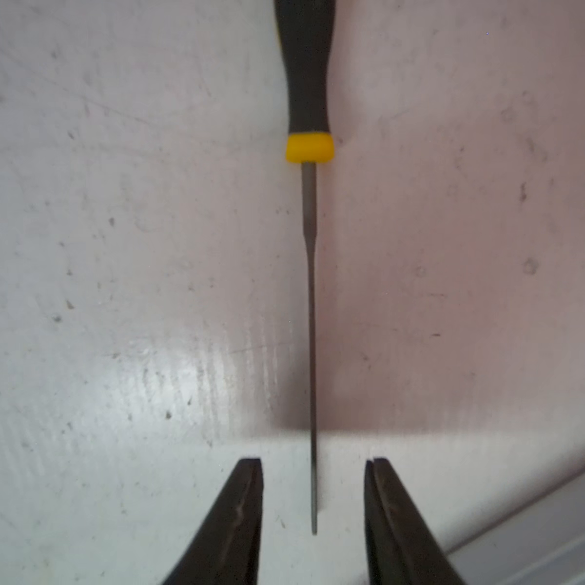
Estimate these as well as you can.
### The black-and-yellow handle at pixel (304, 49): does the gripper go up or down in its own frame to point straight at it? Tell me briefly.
Shift up.

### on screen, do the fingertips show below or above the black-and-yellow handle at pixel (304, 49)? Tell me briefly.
The fingertips appear below the black-and-yellow handle at pixel (304, 49) in the image.

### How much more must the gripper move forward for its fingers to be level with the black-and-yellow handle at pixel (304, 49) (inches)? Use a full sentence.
The gripper's remaining advance to be level with the black-and-yellow handle at pixel (304, 49) is 1.1 in.

